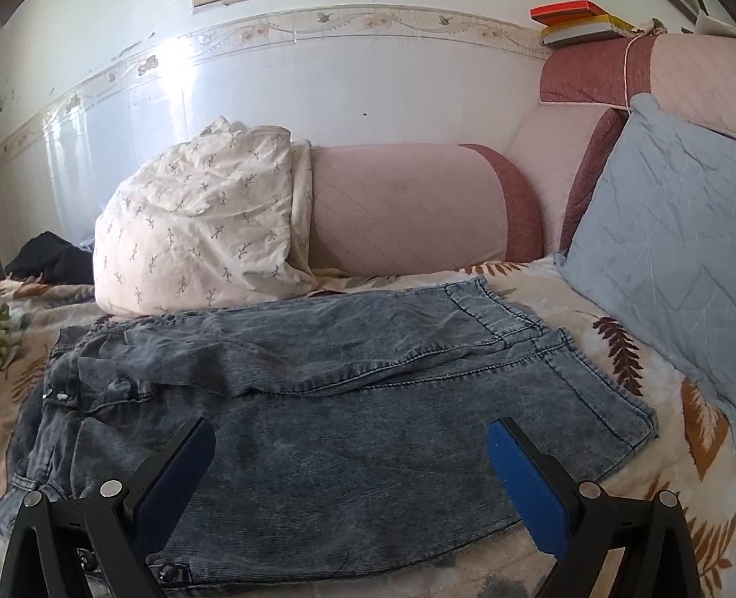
delta depth pixel [331, 186] vs pixel [412, 409]? Give it in m.
0.250 m.
How far away from the viewer does pixel [370, 58] sit? Give it in m.
0.624 m.
Roughly how far is pixel [370, 58] from pixel [210, 523] in the actual scene? Give it in m.
0.863 m.
In three-dimensional space, how far apart are pixel [412, 409] and pixel [253, 513]? Give it in m.
0.149 m.
Would you say pixel [537, 208] is behind pixel [210, 523], depth-wise, from the camera's view?
Yes.
What's the depth of pixel [253, 513] in this frame? Give it in m.
0.172 m.
Need depth of pixel [524, 115] from the camera. Give it in m.
0.705 m.
What's the as-the-crow-flies distance from pixel [331, 186] to pixel [524, 115]? Give it in m.
0.605 m.
